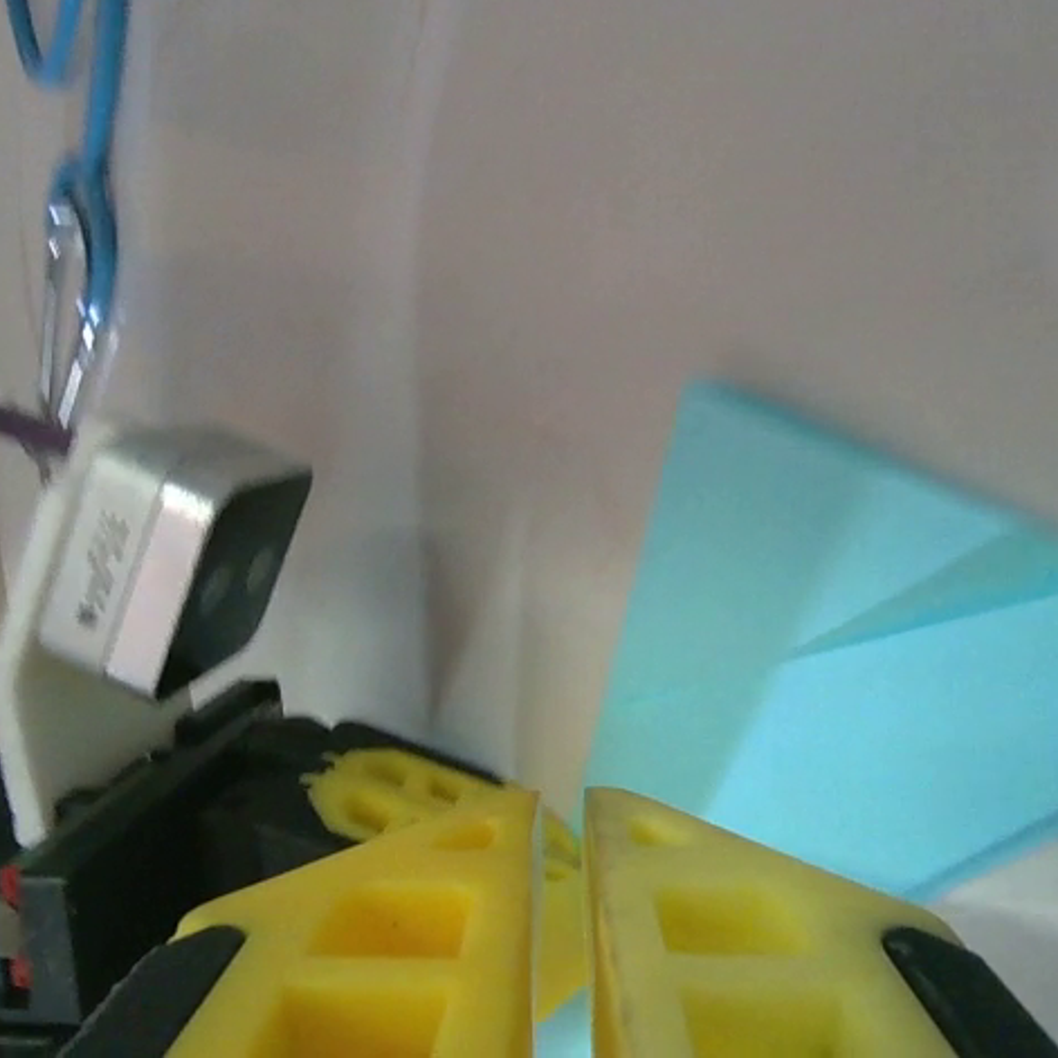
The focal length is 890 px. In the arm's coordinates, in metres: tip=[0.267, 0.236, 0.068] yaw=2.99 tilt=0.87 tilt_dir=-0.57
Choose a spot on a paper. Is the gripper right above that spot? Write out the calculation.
Paper: pixel (895, 677)
Where the gripper would land: (847, 705)
Error right in the image ≈ 0.007 m
Error up in the image ≈ 0.006 m
Image right, in the arm's axes = (cos(yaw), sin(yaw)) = (cos(2.99), sin(2.99)) = (-0.989, 0.151)
Image up, in the arm's axes = (-sin(yaw), cos(yaw)) = (-0.151, -0.989)
Move = error right × image right + error up × image up = 0.007 × (-0.989, 0.151) + 0.006 × (-0.151, -0.989) = (-0.008, -0.005) m
Goal = tip + move = (0.267, 0.236) + (-0.008, -0.005) = (0.259, 0.231) m
Length of the move = √((-0.008)² + (-0.005)²) = 0.009 m
Lined up (within 0.02 m)? 0.009 < 0.02, so yes
